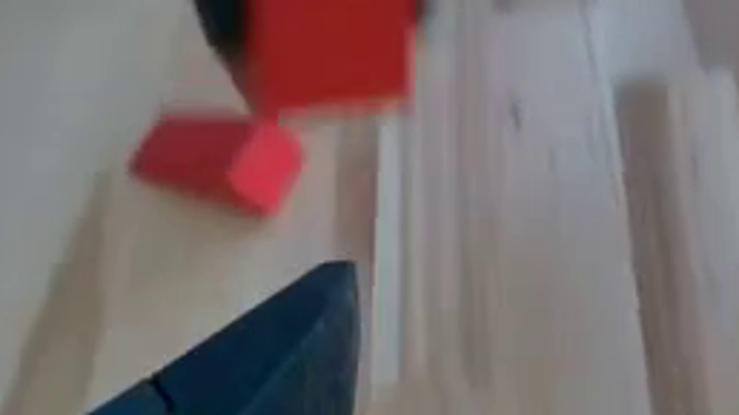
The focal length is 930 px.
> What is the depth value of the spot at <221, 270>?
about 33.4 centimetres
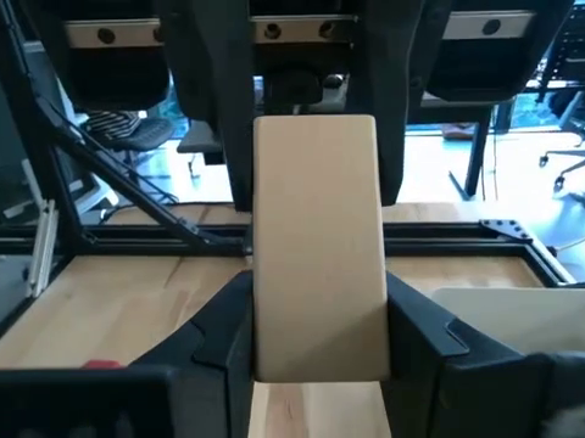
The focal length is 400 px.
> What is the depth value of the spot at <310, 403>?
about 40.5 centimetres
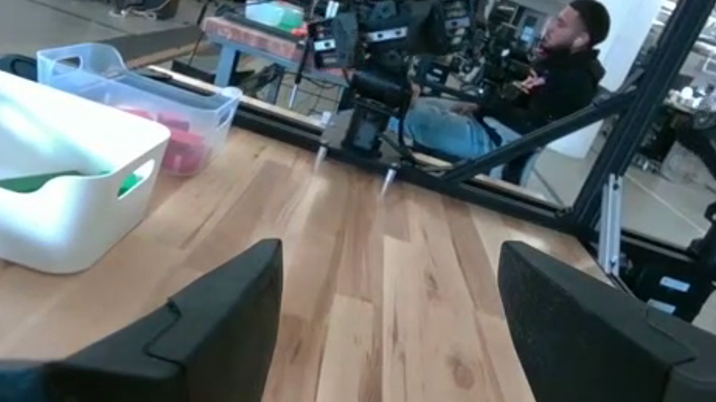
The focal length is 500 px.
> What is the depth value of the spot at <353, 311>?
about 42.2 centimetres
